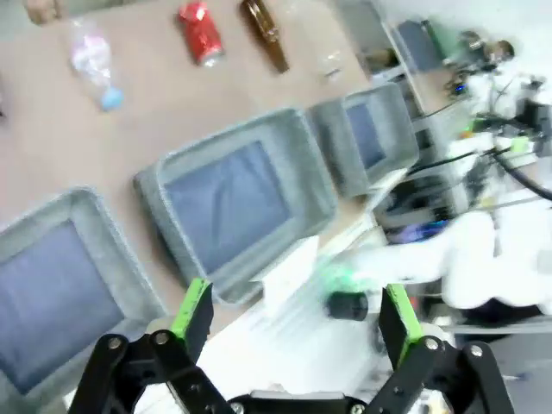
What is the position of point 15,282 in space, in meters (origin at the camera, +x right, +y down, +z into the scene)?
(-0.340, 0.092, 0.299)

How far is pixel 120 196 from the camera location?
16.39 inches

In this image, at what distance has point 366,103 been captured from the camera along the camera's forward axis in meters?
0.80

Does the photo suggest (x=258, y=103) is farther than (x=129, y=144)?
Yes

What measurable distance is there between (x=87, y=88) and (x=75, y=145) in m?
0.10

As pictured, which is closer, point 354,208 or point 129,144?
point 129,144

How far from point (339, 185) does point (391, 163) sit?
0.793 feet

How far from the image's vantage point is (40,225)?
316mm

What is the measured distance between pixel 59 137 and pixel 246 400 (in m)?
0.45

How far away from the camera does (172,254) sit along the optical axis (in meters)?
0.41

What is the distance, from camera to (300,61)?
685mm

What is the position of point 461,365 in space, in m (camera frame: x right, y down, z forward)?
(0.062, 0.051, 0.083)

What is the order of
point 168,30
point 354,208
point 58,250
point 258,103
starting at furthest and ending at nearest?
point 354,208 → point 258,103 → point 168,30 → point 58,250

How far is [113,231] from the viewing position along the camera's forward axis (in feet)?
1.05

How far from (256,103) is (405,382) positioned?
1.910 ft

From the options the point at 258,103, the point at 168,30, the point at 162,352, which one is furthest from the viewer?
the point at 258,103

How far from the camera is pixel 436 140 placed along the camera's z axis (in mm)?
1710

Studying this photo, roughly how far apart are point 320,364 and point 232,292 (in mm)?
476

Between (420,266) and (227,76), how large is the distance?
65.3 cm

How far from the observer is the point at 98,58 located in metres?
0.37

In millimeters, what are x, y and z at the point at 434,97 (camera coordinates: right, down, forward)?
(1019, -731, 1744)

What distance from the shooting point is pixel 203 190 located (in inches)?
19.38

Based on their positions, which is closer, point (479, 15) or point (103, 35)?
point (103, 35)
